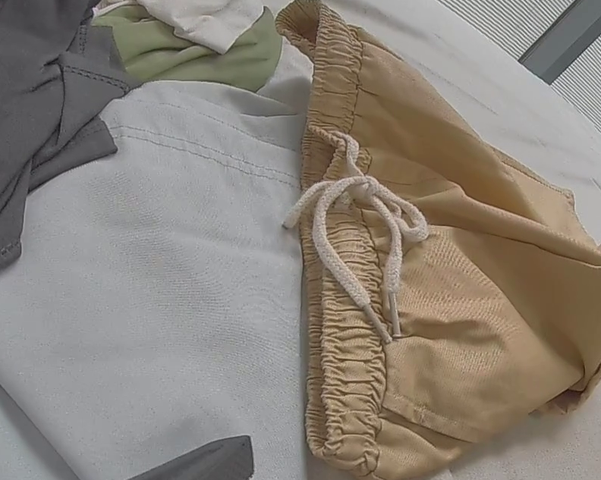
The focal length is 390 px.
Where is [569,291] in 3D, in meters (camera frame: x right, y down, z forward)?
(0.162, 0.033, 0.201)

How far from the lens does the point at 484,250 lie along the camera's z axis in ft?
0.719

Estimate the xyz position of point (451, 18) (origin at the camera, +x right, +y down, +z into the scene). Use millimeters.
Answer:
(362, -591, 895)

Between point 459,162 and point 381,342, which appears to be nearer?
point 381,342

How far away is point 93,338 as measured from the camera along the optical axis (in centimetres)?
12.4

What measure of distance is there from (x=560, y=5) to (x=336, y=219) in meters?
1.473

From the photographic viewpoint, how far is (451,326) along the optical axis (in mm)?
181

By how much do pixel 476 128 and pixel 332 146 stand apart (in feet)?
0.971

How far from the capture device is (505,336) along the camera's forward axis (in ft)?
0.601

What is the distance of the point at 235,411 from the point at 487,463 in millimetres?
144

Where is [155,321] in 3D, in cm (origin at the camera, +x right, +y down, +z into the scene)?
(-5.3, 2.9, 14.4)

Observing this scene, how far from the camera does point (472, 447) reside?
0.187 meters

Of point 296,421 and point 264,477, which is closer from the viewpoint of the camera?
point 264,477

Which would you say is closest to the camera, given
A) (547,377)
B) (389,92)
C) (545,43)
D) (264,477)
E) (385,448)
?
(264,477)

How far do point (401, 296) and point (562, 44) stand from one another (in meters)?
1.445

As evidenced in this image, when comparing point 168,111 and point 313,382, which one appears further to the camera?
point 168,111

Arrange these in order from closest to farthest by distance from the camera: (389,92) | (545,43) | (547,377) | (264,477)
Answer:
(264,477)
(547,377)
(389,92)
(545,43)

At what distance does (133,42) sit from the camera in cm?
22.9

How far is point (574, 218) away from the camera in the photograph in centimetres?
44.1

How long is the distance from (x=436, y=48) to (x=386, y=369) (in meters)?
0.580

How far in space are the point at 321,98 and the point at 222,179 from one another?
0.270 feet

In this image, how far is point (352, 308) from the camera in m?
0.180

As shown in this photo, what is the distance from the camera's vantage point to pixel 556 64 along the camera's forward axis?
44.41 inches
